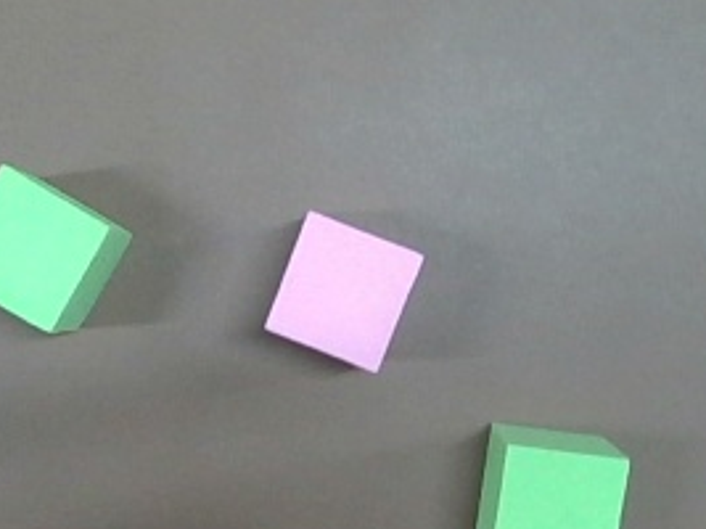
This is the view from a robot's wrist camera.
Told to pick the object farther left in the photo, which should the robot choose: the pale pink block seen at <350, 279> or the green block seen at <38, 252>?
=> the green block
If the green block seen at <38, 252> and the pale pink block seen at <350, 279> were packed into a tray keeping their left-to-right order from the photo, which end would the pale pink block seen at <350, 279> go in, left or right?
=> right
